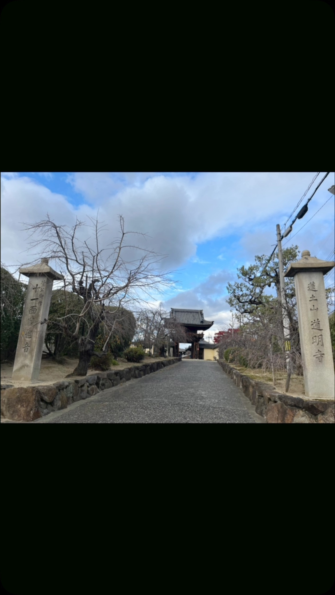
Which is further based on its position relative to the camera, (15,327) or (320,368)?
(15,327)

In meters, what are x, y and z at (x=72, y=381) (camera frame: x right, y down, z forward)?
(-1.46, 1.30, 4.37)

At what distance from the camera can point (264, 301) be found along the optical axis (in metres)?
6.80

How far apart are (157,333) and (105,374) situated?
655cm

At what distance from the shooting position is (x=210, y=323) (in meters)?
19.0

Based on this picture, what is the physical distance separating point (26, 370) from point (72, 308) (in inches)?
71.1

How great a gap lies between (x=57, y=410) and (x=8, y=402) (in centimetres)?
76

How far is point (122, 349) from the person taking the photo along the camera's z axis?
9.19m

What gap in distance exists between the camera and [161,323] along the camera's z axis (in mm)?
12789

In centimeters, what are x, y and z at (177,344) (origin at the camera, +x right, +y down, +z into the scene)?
(61, 283, 1702)

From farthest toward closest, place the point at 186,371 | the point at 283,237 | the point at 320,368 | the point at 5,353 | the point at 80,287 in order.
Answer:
1. the point at 186,371
2. the point at 283,237
3. the point at 80,287
4. the point at 5,353
5. the point at 320,368

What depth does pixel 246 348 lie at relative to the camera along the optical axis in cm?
575

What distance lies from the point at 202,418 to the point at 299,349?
1.77 metres

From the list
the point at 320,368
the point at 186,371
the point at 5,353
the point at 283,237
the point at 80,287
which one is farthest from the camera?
the point at 186,371

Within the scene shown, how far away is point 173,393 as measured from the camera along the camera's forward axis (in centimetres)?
504

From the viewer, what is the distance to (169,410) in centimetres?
395

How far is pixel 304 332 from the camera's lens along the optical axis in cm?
342

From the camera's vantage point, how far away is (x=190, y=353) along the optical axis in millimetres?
24375

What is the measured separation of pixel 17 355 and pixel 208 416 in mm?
2646

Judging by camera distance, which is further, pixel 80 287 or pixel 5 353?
pixel 80 287

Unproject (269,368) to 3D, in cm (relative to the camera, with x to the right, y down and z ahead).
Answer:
(172, 119, 478)

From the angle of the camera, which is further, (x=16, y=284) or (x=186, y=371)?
(x=186, y=371)

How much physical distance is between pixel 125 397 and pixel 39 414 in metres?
1.67
